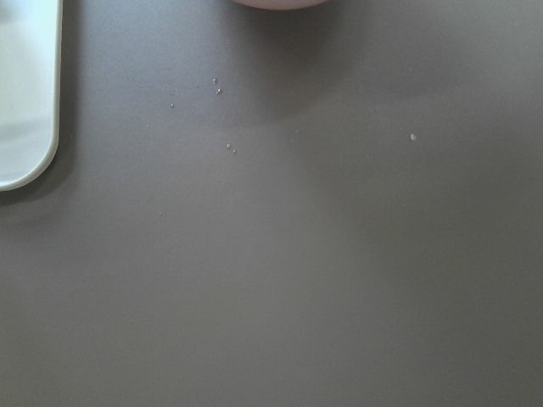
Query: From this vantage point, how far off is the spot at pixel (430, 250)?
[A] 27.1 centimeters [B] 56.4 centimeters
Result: A
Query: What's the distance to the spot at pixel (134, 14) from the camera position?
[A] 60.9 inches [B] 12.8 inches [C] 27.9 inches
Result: B
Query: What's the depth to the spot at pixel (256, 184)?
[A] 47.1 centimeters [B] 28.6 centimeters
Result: B
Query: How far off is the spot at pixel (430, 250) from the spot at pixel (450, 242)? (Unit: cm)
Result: 1.5 centimeters
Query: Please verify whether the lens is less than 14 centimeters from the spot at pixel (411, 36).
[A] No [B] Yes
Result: A
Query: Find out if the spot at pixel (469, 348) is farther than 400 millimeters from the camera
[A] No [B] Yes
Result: A
